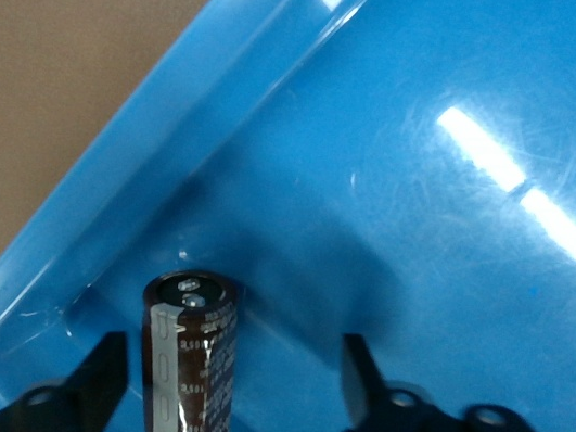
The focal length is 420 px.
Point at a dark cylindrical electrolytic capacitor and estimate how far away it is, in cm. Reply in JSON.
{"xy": [188, 330], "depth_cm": 12.5}
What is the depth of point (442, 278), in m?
0.14
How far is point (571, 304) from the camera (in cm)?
13.6
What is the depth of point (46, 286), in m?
0.13
